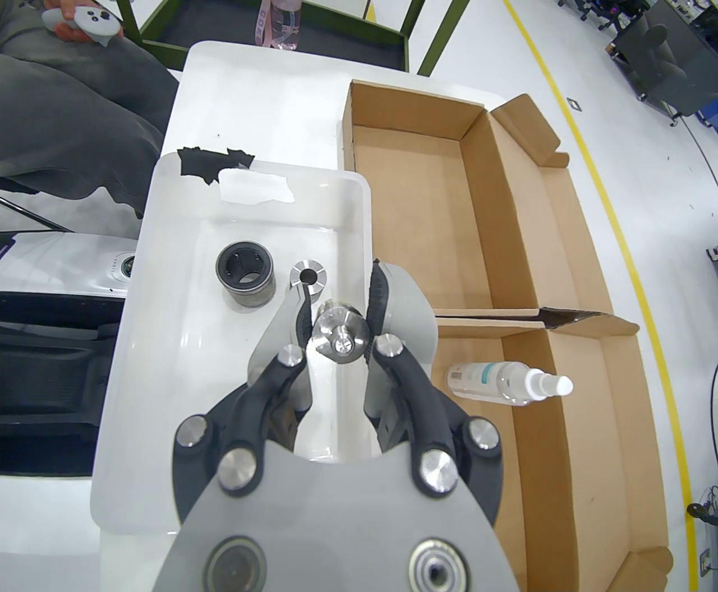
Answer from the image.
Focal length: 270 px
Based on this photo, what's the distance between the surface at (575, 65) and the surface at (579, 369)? 305.0 cm
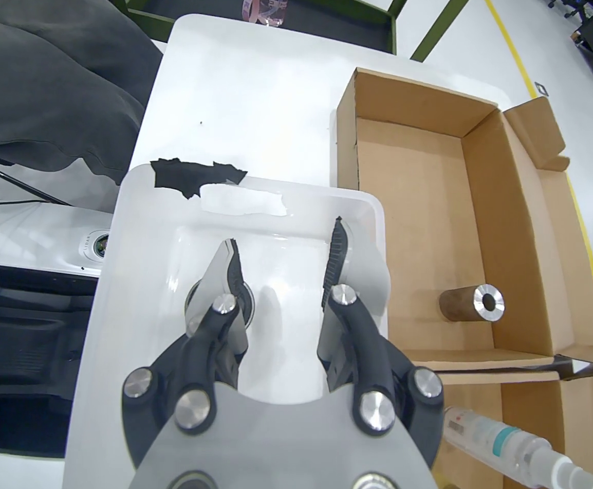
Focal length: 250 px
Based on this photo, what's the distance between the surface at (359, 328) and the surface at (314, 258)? 20.2 cm
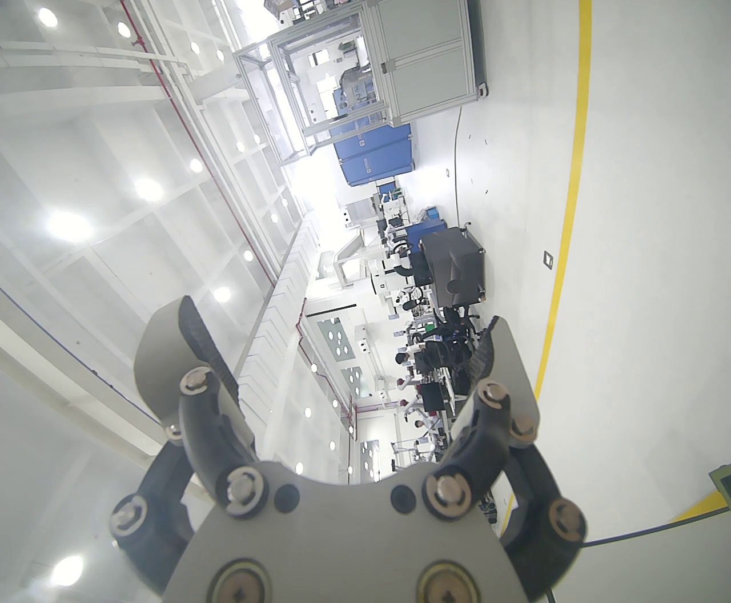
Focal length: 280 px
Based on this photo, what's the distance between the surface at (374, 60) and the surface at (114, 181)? 388.4 cm
